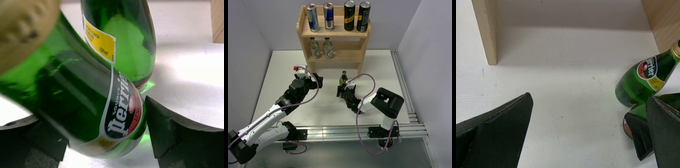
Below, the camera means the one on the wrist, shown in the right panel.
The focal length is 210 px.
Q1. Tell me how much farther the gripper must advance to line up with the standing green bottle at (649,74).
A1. Close to 137 millimeters.

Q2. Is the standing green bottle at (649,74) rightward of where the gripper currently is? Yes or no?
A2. Yes.

